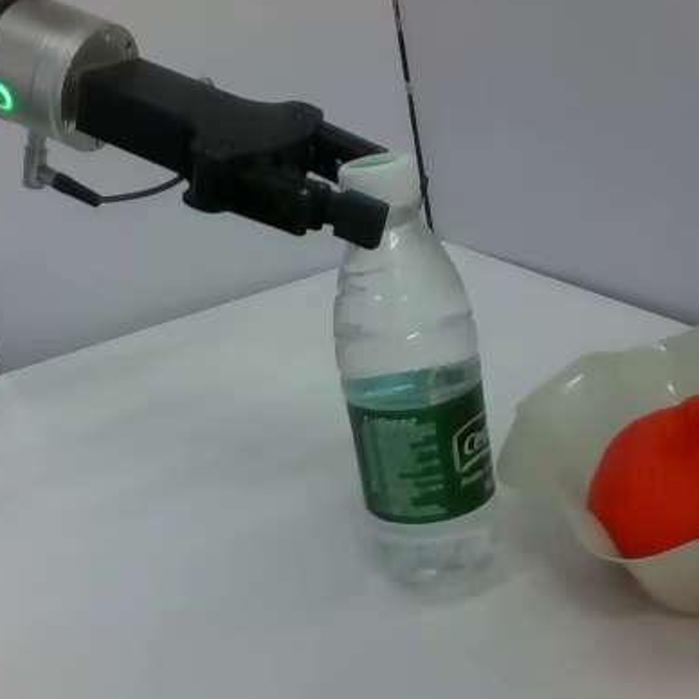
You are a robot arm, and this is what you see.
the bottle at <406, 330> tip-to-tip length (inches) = 7.3
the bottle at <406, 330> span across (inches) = 2.2
